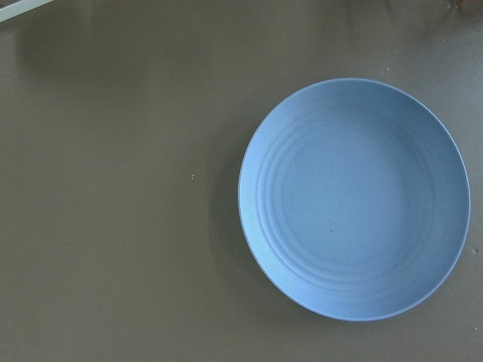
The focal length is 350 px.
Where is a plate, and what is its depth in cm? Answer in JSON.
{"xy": [355, 199], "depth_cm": 34.9}
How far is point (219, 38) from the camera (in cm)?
35.0
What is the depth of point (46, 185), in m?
0.315
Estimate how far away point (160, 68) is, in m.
0.339
